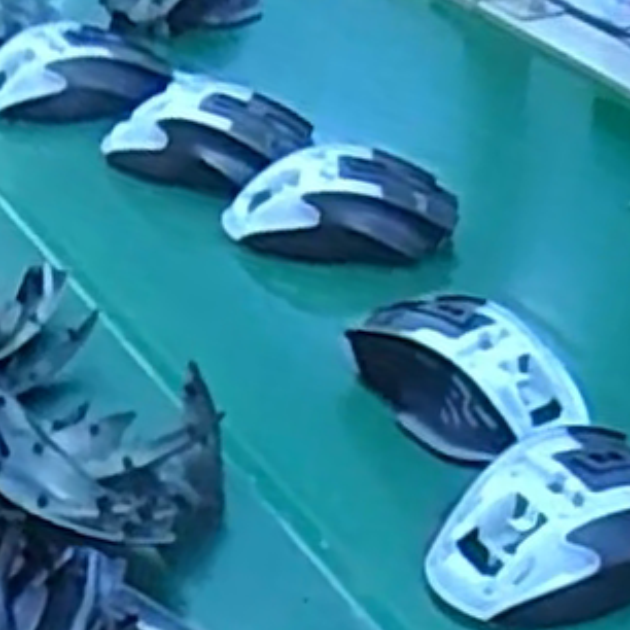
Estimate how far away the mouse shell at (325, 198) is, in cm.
70.8
